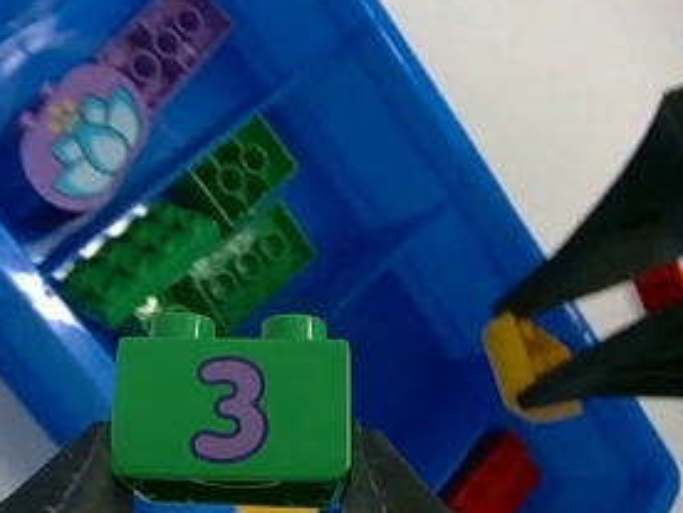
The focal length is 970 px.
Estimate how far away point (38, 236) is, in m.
0.382
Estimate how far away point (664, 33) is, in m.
0.651
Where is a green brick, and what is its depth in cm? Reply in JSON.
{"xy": [251, 162], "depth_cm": 42.5}
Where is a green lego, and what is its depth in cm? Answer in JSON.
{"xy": [216, 420], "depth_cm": 13.0}
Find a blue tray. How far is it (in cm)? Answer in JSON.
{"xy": [421, 241], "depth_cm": 45.4}
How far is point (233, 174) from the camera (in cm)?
41.5
